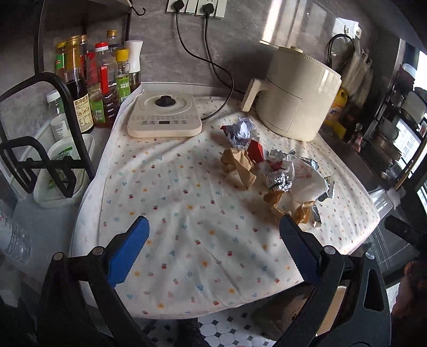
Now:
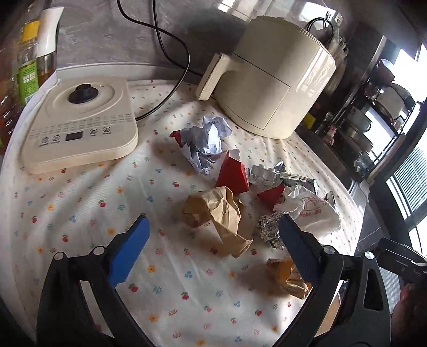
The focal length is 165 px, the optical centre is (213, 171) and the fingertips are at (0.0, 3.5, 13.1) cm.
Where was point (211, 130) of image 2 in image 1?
[242, 125]
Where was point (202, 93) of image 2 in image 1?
[244, 106]
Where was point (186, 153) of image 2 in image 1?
[229, 138]
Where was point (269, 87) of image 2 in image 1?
[288, 101]
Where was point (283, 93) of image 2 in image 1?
[297, 105]
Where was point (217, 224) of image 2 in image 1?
[237, 163]
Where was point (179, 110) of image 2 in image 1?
[228, 117]
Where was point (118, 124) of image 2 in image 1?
[190, 119]
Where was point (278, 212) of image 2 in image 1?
[278, 171]
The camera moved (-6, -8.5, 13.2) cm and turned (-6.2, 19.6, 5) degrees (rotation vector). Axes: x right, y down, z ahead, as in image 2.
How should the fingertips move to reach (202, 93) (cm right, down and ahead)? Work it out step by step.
Match in image 1: (244, 106)
Lens distortion: too large to triangulate
Estimated depth ≈ 30.8 cm
Right of the camera ≈ -2.1 cm
Down from the camera ≈ -15.7 cm
Offset = (right, down, depth) − fingertips = (-2.1, -15.7, 30.8) − (0.0, 3.5, 13.1) = (-2.1, -19.2, 17.7) cm
Between the fingers? no
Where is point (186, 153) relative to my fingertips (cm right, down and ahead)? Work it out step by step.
Match in image 1: (229, 138)
Lens distortion: small
Without the rotation = (229, 138) rotated by (6.2, -19.6, -5) degrees = (167, 119)
Shift in y = 119 − 153 = -34 px
Pixels from centre = 119 − 171 = -52 px
Depth = (focal length × move down − pixels from centre × move ahead) ÷ shift = (165 × (-8.5) − (-52) × 13.2) ÷ (-34) = (-1402.5 − (-686.4)) ÷ (-34) = -716.1 ÷ (-34) = 21.1 cm
Right of the camera = (x − centre x) × depth ÷ focal length = (186 − 213) × 21.1 ÷ 165 = -3.5 cm
Down from the camera = (y − centre y) × depth ÷ focal length = (153 − 171) × 21.1 ÷ 165 = -2.3 cm
Offset = (right, down, depth) − fingertips = (-3.5, -2.3, 21.1) − (0.0, 3.5, 13.1) = (-3.5, -5.8, 8.0) cm
Between the fingers? no
